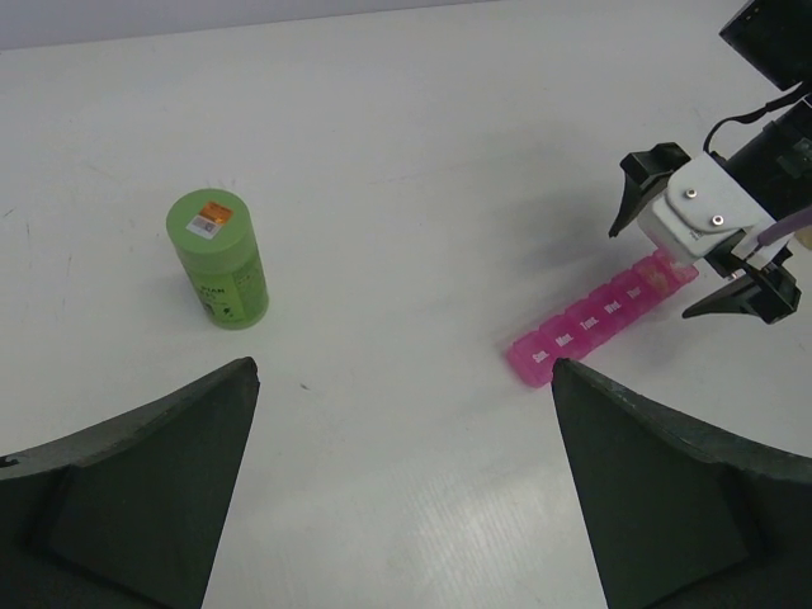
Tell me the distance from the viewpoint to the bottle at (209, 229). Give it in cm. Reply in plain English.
Looking through the camera, the bottle at (209, 229) is about 29.5 cm away.
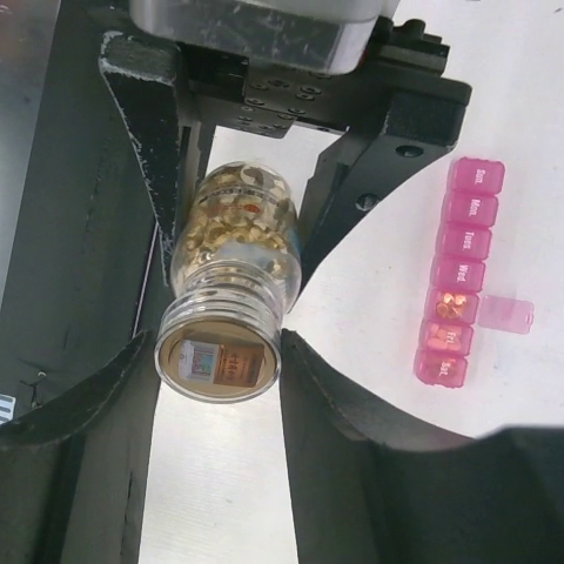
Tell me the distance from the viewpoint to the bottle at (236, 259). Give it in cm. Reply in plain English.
Looking through the camera, the bottle at (236, 259) is about 16.3 cm away.
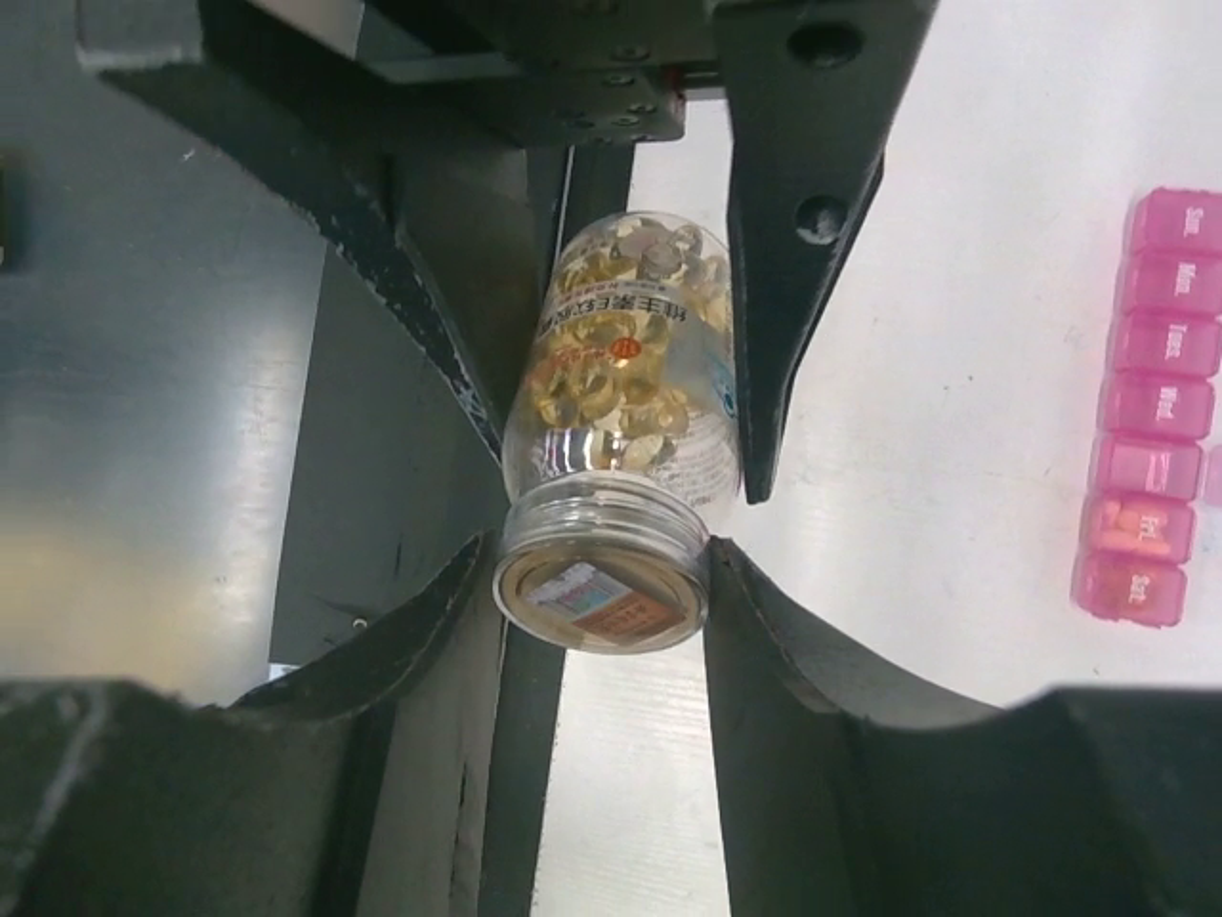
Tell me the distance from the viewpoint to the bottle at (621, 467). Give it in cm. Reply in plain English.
Looking through the camera, the bottle at (621, 467) is about 13.6 cm away.
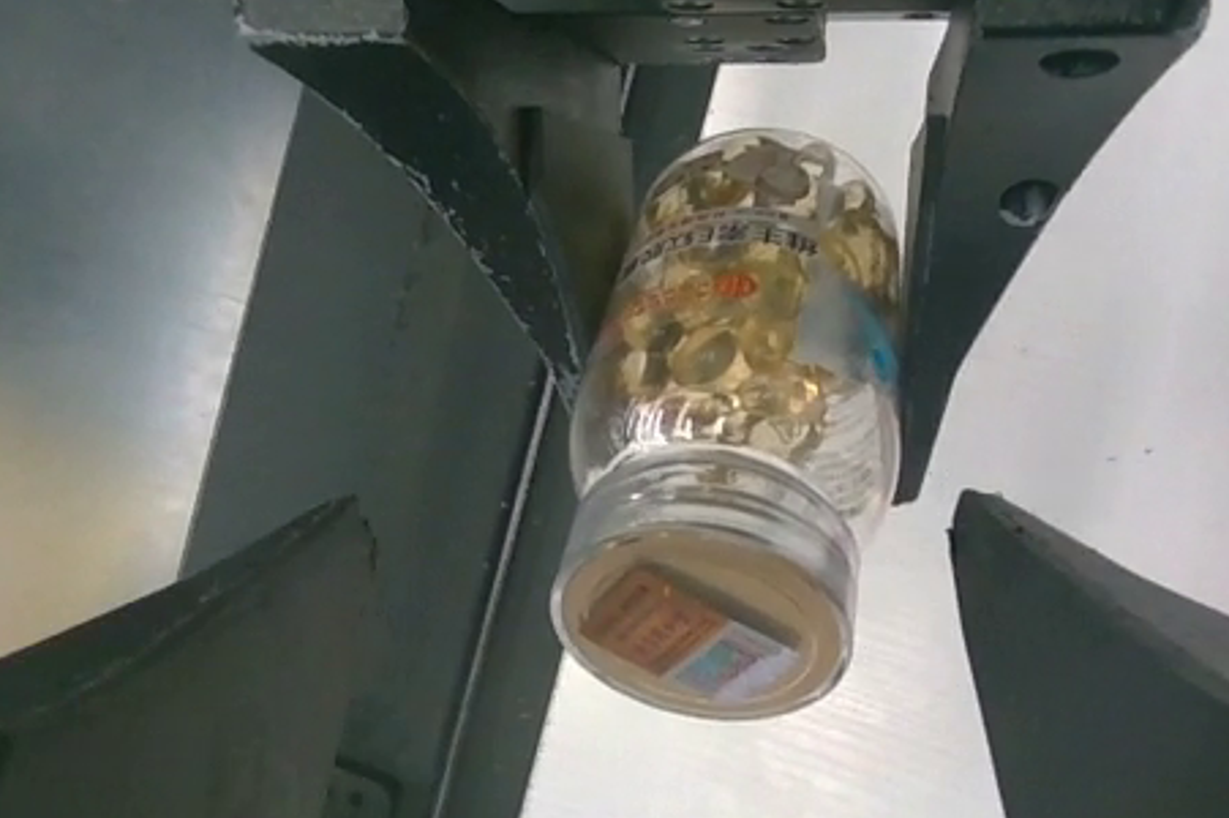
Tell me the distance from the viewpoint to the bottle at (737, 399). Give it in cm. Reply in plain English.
Looking through the camera, the bottle at (737, 399) is about 14.9 cm away.
